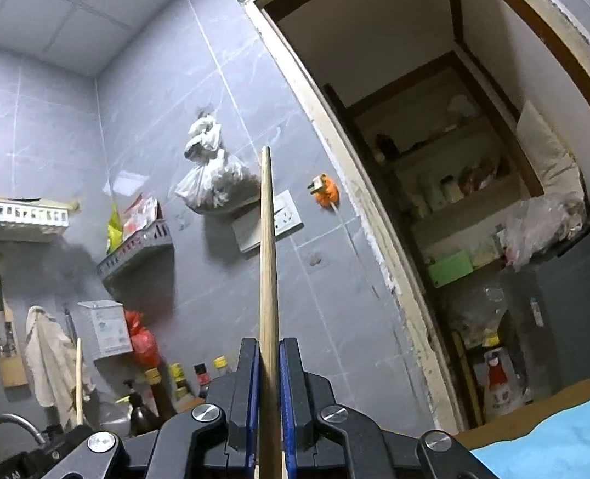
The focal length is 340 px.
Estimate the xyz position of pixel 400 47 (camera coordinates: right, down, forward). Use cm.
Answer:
(67.8, -119.9, 179.5)

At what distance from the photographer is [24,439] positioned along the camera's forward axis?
1.580 ft

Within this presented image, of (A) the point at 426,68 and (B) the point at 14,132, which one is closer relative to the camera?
(B) the point at 14,132

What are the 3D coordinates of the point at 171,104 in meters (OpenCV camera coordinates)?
(-0.388, -0.440, 0.974)

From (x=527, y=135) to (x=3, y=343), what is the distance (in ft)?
6.909

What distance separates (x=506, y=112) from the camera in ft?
5.006

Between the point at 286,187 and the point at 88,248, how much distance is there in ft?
2.142

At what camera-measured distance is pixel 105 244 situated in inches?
38.51

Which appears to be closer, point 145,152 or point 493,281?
point 145,152

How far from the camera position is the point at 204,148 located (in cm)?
78.4

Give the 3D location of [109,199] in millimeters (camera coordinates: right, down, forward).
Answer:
(-657, -151, 1068)

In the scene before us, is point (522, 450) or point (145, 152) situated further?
point (145, 152)

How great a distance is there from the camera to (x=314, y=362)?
718mm

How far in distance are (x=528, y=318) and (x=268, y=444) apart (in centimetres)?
124.8

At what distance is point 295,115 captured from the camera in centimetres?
78.3

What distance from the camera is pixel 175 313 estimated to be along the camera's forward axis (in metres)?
0.902

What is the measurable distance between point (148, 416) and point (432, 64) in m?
2.260

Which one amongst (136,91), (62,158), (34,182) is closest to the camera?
(34,182)

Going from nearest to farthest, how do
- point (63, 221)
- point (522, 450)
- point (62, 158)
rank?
point (522, 450) → point (63, 221) → point (62, 158)

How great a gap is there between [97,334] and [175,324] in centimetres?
23.1

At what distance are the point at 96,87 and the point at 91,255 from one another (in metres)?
0.851

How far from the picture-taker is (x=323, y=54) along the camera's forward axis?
1.755 metres

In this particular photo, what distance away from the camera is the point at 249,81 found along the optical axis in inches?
33.41
